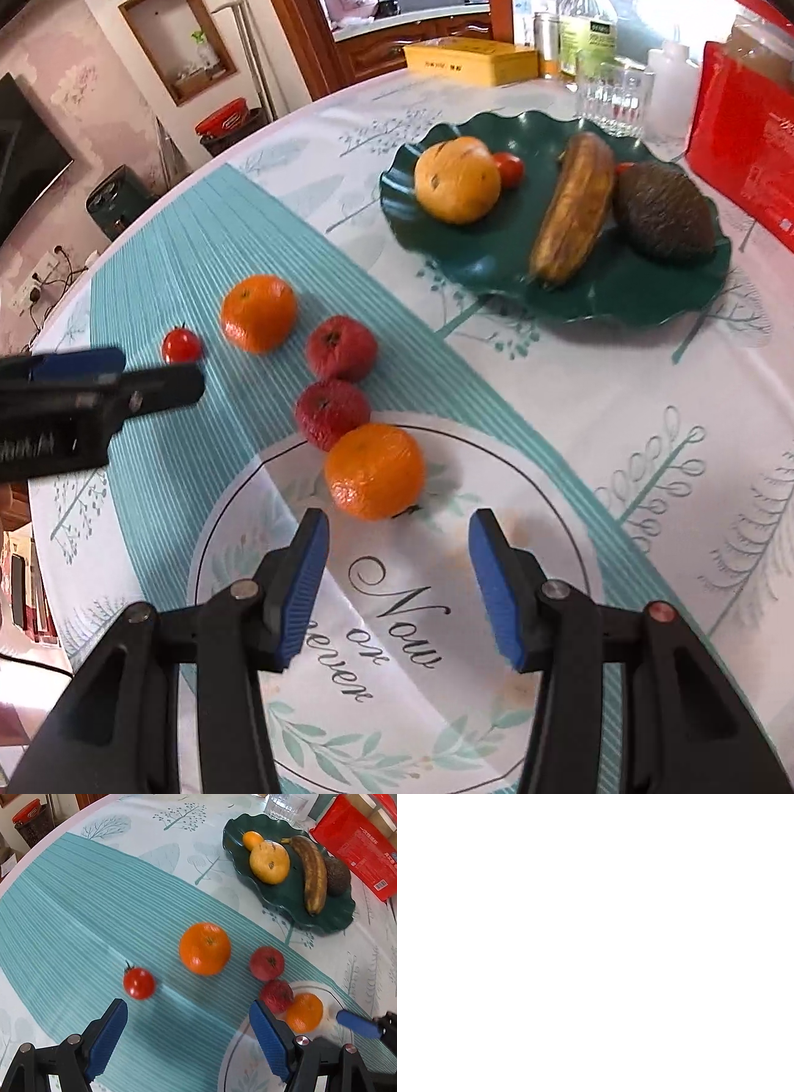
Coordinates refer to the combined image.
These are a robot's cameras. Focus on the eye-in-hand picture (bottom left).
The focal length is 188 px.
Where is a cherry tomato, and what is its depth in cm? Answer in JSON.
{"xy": [138, 983], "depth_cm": 14.7}
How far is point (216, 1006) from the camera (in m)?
0.167
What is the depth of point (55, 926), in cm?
17.9
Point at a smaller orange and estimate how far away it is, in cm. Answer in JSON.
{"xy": [305, 1012], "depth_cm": 14.0}
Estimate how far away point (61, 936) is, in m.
0.176
